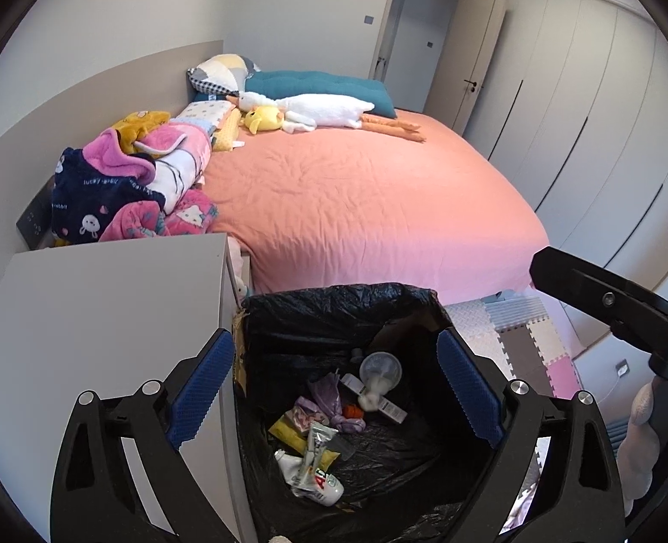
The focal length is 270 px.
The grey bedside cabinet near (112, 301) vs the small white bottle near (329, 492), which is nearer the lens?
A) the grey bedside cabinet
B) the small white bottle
A) the grey bedside cabinet
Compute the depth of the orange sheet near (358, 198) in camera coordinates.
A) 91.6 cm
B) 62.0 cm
A) 91.6 cm
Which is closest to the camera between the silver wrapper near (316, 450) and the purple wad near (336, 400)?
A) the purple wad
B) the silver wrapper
B) the silver wrapper
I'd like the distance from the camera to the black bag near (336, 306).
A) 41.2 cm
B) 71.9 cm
A) 41.2 cm
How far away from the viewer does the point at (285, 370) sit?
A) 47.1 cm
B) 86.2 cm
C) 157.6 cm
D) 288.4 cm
A) 47.1 cm
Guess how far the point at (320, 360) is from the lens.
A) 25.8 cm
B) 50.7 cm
B) 50.7 cm
